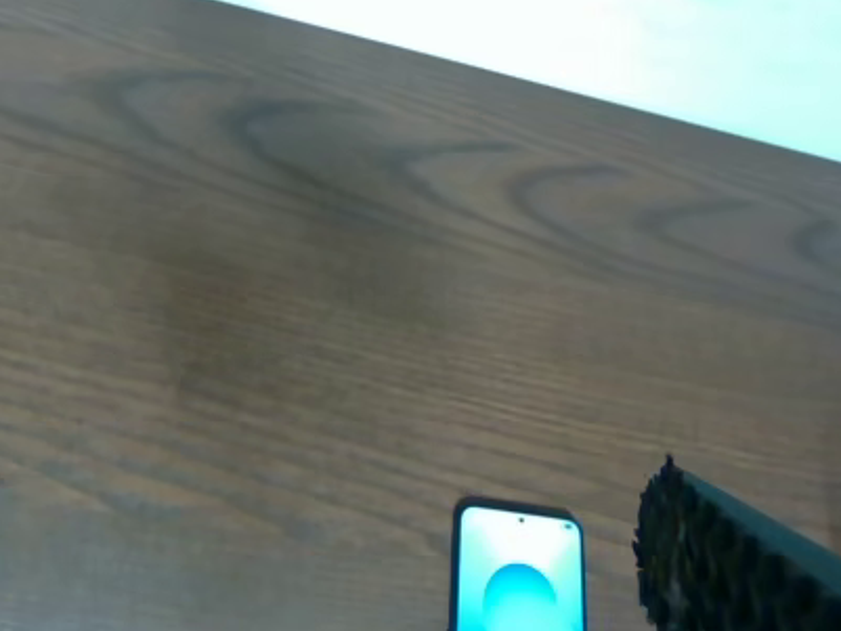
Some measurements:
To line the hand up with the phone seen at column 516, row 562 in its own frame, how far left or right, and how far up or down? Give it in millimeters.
109 mm to the right and 241 mm down.
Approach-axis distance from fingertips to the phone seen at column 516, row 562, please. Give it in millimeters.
Approx. 193 mm.
